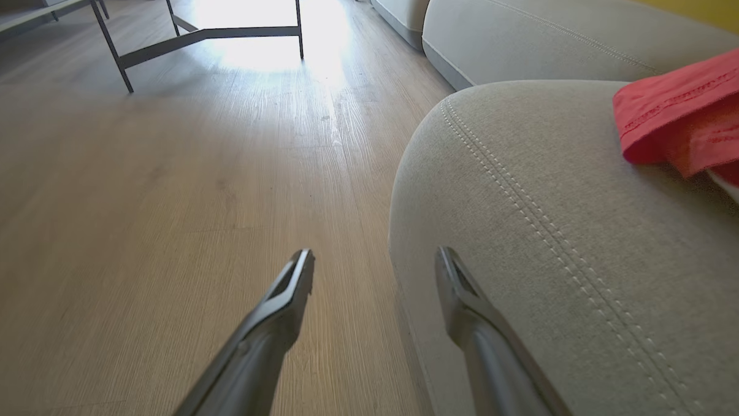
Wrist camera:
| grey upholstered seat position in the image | (562,232) |
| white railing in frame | nope |
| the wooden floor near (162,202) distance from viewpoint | 645 mm |
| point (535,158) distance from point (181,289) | 540 mm |
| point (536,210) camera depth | 165 mm |
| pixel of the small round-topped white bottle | not in this picture |
